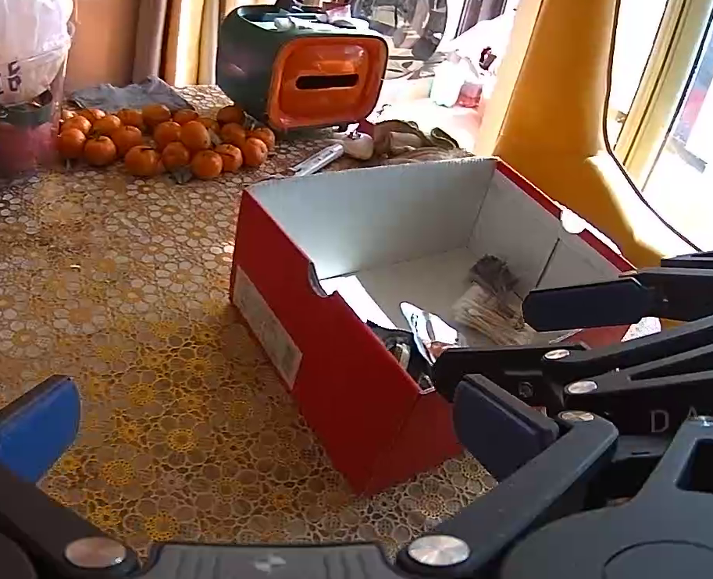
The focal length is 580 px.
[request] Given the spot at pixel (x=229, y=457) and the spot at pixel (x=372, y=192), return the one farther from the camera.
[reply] spot at pixel (x=372, y=192)
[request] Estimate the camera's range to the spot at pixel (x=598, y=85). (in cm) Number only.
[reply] 85.4
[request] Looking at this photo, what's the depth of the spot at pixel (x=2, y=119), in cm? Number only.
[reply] 48.1
